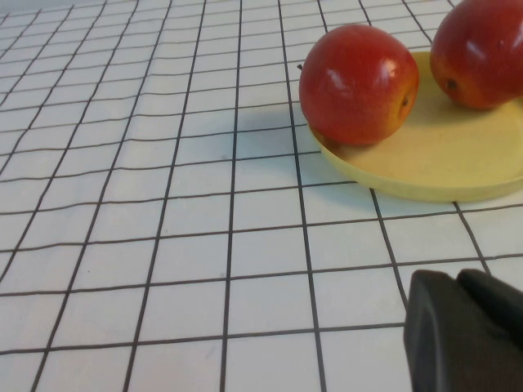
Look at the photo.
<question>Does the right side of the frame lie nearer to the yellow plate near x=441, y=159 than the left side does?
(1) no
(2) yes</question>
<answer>(2)</answer>
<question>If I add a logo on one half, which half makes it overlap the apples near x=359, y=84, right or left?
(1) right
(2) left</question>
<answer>(1)</answer>
